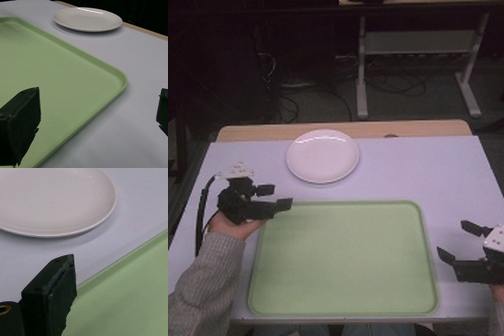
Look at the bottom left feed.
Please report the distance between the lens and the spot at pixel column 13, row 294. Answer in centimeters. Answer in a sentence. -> The spot at pixel column 13, row 294 has a depth from the camera of 21.6 centimeters.
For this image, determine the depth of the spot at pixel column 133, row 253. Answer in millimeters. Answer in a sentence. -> From the viewpoint of this photo, the spot at pixel column 133, row 253 is 241 millimeters away.
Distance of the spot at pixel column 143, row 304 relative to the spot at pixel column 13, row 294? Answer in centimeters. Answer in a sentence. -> The distance of the spot at pixel column 13, row 294 from the spot at pixel column 143, row 304 is about 13.6 centimeters.
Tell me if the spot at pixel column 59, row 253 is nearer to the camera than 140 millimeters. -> no
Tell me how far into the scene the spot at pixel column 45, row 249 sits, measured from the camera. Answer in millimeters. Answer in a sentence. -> From the viewpoint of this photo, the spot at pixel column 45, row 249 is 253 millimeters away.
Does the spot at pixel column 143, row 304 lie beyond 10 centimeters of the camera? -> yes
